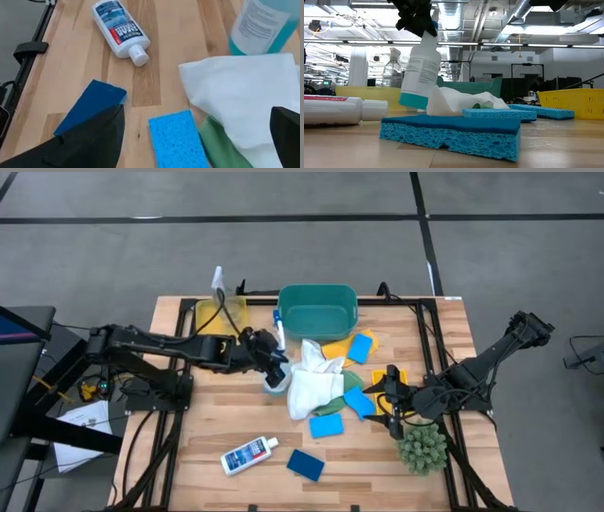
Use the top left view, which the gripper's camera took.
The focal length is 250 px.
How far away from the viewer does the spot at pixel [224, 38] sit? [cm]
46.6
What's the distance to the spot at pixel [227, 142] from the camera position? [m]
0.335
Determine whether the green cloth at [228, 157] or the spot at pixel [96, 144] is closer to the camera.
spot at pixel [96, 144]
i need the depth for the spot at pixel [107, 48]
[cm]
48.6
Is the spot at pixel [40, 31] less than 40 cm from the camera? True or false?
false
